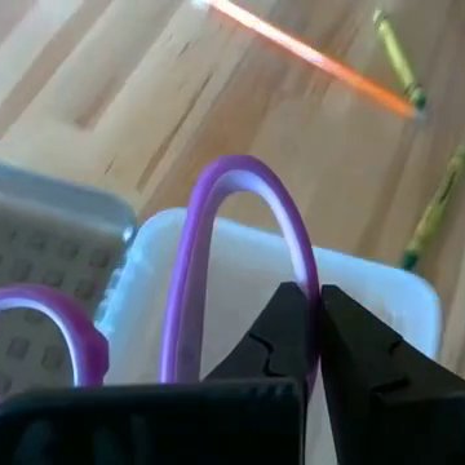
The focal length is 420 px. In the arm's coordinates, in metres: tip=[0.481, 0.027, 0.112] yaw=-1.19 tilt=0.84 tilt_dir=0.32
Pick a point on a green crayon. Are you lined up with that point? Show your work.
Green crayon: pixel (437, 206)
Where the gripper would land, going straight down: (292, 376)
Error right in the picture ≈ 0.083 m
Error up in the picture ≈ 0.093 m
Picture right, in the arm's axes = (cos(yaw), sin(yaw)) = (cos(-1.19), sin(-1.19)) = (0.372, -0.928)
Picture up, in the arm's axes = (-sin(yaw), cos(yaw)) = (0.928, 0.372)
Move = error right × picture right + error up × picture up = 0.083 × (0.372, -0.928) + 0.093 × (0.928, 0.372) = (0.117, -0.042) m
Goal = tip + move = (0.481, 0.027) + (0.117, -0.042) = (0.598, -0.015) m
Distance to move = √(0.117² + (-0.042)²) = 0.124 m
Lined up (within 0.02 m)? 0.124 ≥ 0.02, so no
